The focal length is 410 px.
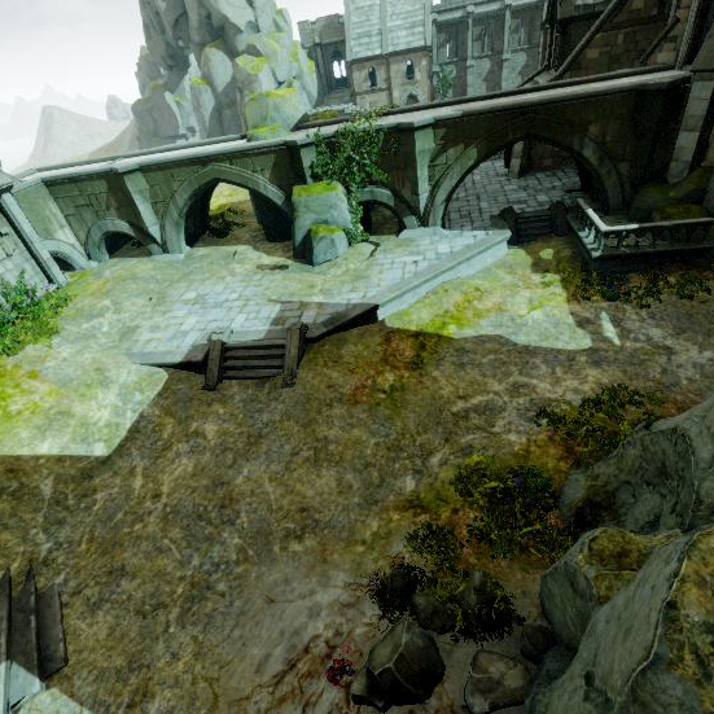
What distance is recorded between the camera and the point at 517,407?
1243 cm

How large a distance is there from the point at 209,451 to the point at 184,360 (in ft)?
13.4

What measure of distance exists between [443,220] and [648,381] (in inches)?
462

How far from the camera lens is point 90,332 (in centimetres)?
1725

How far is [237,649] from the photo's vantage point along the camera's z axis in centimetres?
810

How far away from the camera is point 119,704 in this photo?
7.65m

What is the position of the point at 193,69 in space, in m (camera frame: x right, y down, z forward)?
(-24.48, -43.17, 63.05)

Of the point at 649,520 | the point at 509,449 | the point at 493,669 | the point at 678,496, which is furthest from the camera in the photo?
the point at 509,449

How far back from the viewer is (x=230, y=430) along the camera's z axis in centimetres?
1295

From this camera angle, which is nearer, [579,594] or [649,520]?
[579,594]

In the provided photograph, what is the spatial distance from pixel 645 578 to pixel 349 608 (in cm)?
641

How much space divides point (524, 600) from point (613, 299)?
41.2 ft

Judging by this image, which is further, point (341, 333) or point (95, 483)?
point (341, 333)

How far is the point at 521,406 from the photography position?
12.4 metres

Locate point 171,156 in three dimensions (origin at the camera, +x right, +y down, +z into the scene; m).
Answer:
(-9.02, -9.78, 20.41)

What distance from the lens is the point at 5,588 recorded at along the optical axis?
952 cm

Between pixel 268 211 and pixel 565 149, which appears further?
pixel 268 211

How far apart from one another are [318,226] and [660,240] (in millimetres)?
14052

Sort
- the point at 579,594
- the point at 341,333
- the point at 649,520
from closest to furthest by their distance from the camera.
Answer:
the point at 579,594
the point at 649,520
the point at 341,333

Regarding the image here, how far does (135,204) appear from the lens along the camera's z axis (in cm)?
2215

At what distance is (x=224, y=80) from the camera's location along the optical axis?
46244 millimetres

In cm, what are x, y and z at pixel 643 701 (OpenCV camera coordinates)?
(166, 199, 236)

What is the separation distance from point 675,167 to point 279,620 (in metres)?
21.6
